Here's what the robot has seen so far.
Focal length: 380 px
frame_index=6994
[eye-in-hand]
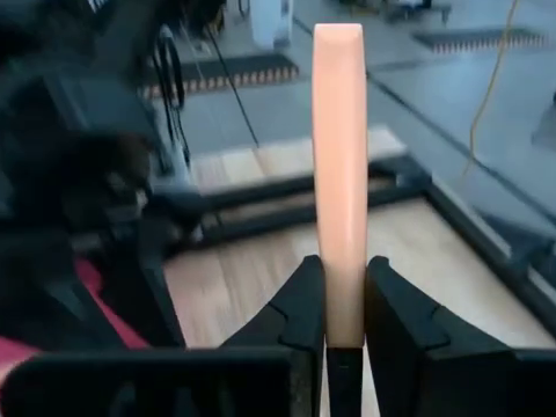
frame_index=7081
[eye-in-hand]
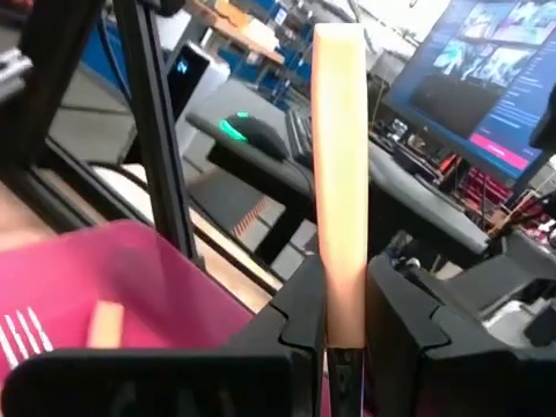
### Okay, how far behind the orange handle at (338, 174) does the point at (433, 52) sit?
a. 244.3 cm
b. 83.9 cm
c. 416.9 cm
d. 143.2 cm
b

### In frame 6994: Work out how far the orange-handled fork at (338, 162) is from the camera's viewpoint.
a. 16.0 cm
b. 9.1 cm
b

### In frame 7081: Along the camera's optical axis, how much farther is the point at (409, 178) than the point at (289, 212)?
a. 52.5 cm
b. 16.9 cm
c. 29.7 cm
b

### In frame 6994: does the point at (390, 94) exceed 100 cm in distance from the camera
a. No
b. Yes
b

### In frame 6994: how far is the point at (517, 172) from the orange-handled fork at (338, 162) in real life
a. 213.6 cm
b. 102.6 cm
a

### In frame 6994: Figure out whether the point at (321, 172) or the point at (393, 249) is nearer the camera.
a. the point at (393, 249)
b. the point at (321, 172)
b

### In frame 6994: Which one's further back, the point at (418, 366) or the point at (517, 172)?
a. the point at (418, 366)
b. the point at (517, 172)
b

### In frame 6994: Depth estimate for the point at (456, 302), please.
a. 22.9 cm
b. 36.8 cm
b

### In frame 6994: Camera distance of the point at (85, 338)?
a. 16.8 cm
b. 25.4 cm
a

